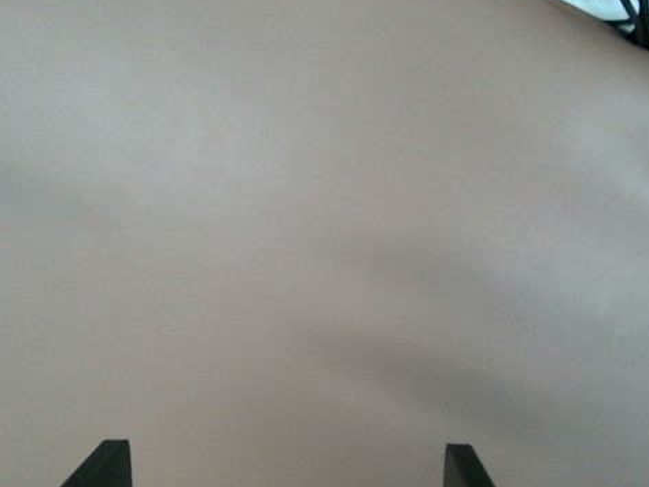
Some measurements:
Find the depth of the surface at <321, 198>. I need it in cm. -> Depth: 46.4 cm.
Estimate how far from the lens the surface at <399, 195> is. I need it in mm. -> 463 mm or so.
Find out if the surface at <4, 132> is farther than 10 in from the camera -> Yes
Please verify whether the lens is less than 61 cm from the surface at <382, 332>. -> Yes
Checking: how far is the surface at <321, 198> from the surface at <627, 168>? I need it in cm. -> Around 26.3 cm, point to point.
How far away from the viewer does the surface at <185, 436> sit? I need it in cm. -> 49.0 cm.
